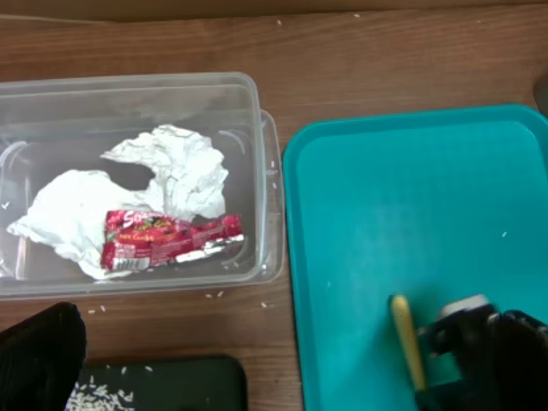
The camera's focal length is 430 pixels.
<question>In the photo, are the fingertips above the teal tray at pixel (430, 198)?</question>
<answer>no</answer>
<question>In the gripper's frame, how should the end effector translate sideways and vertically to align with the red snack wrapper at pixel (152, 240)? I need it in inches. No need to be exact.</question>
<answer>left: 5 inches; down: 7 inches</answer>
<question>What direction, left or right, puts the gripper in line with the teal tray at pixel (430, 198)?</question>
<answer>right</answer>
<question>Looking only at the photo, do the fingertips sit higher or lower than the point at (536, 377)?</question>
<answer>higher</answer>
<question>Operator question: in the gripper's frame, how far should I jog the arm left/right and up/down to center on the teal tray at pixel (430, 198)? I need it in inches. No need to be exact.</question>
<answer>right: 6 inches; down: 6 inches</answer>
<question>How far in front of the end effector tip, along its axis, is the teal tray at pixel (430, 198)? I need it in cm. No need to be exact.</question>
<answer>~33 centimetres</answer>
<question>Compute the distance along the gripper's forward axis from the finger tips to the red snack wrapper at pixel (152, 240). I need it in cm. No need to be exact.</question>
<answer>~27 centimetres</answer>
